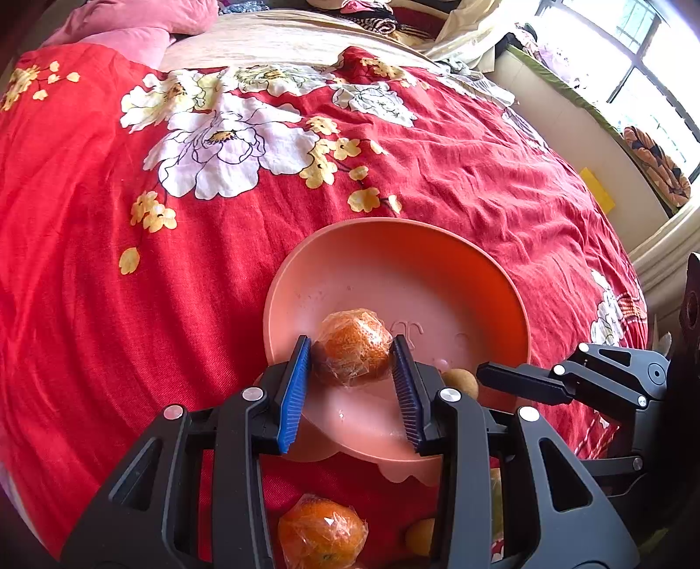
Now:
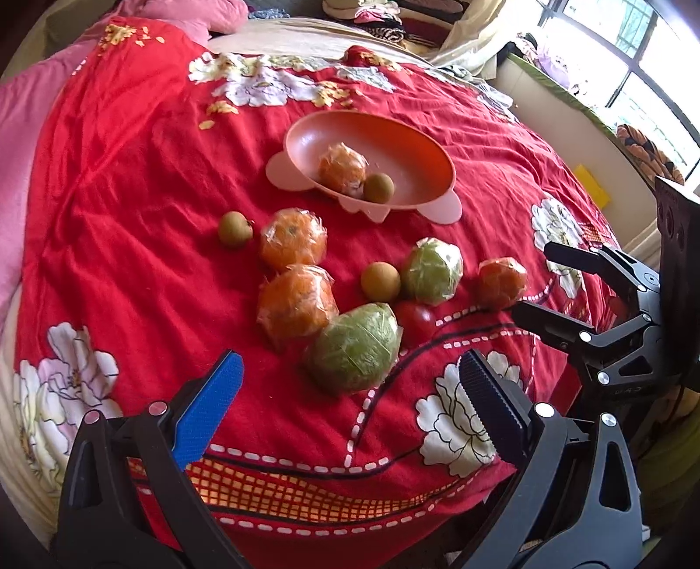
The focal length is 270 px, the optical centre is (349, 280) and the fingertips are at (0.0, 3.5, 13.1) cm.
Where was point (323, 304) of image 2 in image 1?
out of view
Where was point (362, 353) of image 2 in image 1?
out of view
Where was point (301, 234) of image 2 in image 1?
[339, 559]
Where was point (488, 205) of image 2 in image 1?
[555, 357]
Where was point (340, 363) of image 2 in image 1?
out of view
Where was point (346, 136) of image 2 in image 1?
[370, 271]
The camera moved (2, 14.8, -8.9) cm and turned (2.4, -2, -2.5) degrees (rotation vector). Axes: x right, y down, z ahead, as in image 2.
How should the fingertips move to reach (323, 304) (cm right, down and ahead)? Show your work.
In image 1: out of view, so can't triangulate
Depth ≈ 13.4 cm
Right of the camera = (x − centre x) × depth ÷ focal length = (323 − 349) × 13.4 ÷ 270 = -1.3 cm
Down from the camera = (y − centre y) × depth ÷ focal length = (304 − 280) × 13.4 ÷ 270 = 1.2 cm
Offset = (right, down, depth) − fingertips = (-1.3, 1.2, 13.4) − (0.0, 3.5, 13.1) = (-1.3, -2.3, 0.3) cm
If I closed now, would that point be between the fingertips? no
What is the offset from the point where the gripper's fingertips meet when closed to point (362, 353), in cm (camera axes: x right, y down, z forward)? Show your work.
In image 1: out of view, so can't triangulate
Depth ≈ 12.3 cm
Right of the camera = (x − centre x) × depth ÷ focal length = (362 − 349) × 12.3 ÷ 270 = 0.6 cm
Down from the camera = (y − centre y) × depth ÷ focal length = (353 − 280) × 12.3 ÷ 270 = 3.3 cm
Offset = (right, down, depth) − fingertips = (0.6, 3.3, 12.3) − (0.0, 3.5, 13.1) = (0.6, -0.2, -0.8) cm
If I closed now, would that point be between the fingertips? yes
